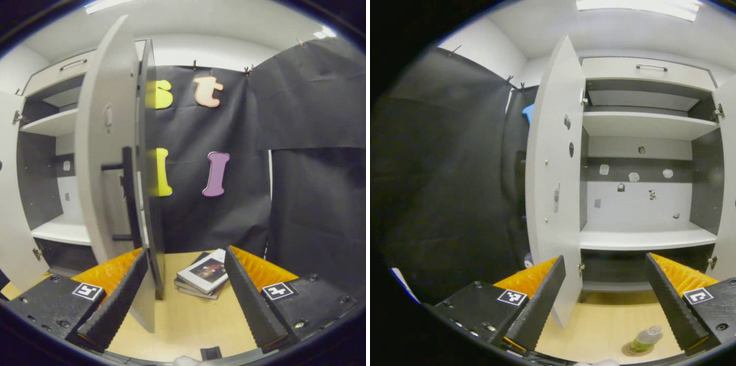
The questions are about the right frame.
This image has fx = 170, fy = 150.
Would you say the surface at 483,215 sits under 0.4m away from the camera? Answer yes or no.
No

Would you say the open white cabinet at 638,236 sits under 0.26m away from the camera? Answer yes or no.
No

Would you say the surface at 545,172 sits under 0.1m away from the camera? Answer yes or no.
No

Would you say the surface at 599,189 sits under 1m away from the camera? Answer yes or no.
Yes

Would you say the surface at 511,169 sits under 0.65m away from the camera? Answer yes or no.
No

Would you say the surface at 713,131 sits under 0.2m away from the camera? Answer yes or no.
No

